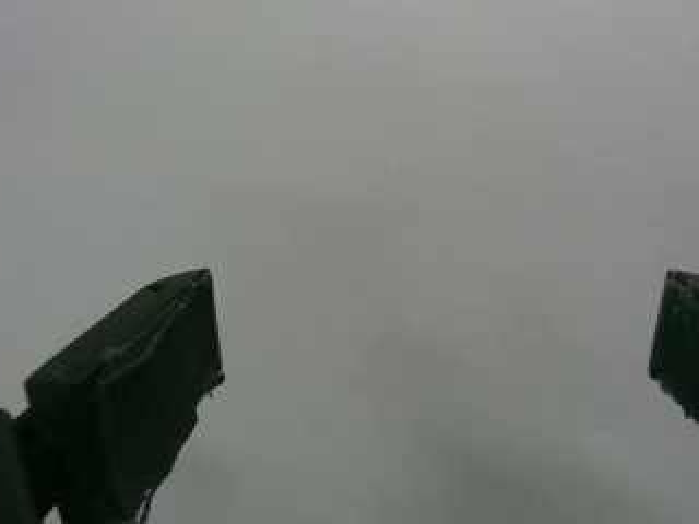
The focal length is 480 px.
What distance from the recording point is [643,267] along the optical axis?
0.552 feet

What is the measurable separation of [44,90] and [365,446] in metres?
0.226

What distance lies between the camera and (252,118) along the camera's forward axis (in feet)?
0.728

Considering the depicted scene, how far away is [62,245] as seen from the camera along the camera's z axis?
0.183m

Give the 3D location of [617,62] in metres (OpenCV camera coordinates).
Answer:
(0.145, -0.108, 0.243)

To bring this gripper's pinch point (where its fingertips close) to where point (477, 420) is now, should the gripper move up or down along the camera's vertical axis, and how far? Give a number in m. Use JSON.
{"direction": "down", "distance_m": 0.041}

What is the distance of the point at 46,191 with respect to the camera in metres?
0.199

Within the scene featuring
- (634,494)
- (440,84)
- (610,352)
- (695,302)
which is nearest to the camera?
(695,302)

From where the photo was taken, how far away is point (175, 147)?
212 millimetres

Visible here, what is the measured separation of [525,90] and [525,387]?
15.6 centimetres

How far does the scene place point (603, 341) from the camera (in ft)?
0.499

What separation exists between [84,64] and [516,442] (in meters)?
0.265

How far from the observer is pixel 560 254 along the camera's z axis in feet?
0.567

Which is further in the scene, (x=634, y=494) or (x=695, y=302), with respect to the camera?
(x=634, y=494)

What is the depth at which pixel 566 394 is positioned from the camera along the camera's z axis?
0.467 ft

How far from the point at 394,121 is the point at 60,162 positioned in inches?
5.65

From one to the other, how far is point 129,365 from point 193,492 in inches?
3.21

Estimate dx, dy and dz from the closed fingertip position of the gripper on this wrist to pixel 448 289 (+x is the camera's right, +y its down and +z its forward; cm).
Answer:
(1.6, 0.3, 5.5)

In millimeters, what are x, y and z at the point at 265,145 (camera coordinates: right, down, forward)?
(-36, -51, 212)

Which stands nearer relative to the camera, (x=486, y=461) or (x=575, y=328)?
(x=486, y=461)

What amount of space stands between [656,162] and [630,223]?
0.042m

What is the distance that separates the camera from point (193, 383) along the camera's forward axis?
3.29 inches

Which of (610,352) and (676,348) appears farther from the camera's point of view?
(610,352)

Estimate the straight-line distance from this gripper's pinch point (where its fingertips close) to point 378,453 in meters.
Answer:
0.055

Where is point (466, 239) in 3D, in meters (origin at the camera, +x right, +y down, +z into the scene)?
(0.045, -0.009, 0.178)

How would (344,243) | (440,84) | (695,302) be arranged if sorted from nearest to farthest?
1. (695,302)
2. (344,243)
3. (440,84)

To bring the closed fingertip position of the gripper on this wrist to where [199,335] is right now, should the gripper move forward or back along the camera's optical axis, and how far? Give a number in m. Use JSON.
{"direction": "back", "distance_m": 0.026}
